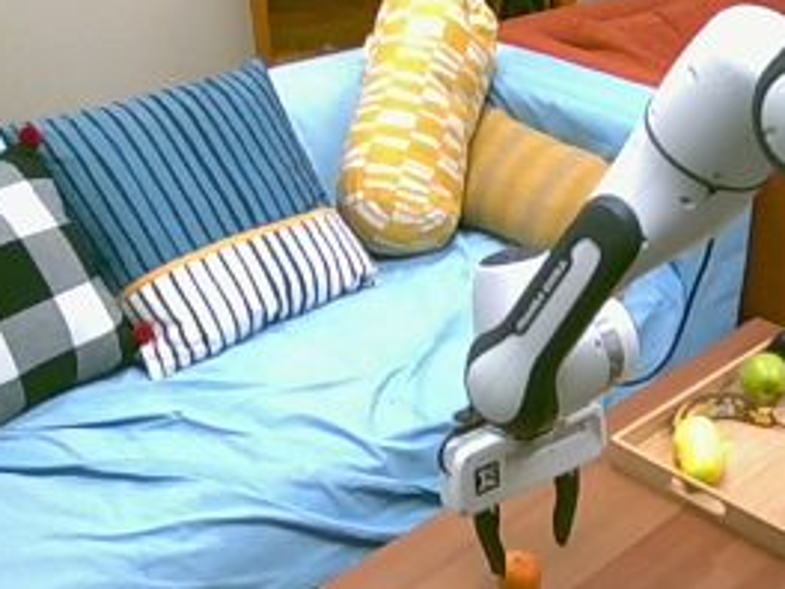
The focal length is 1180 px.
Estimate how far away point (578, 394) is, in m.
1.070
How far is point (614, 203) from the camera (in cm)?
93.7
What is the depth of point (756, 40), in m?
0.855
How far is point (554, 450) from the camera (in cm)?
125.3
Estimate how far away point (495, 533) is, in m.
1.247
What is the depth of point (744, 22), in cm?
86.3
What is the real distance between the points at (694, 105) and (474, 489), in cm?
46.9
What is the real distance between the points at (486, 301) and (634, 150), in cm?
25.5
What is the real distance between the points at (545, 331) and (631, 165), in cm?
15.6
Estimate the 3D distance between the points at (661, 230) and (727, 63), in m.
0.137
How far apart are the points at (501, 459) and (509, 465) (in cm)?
1.3
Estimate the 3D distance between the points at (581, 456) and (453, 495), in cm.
16.3
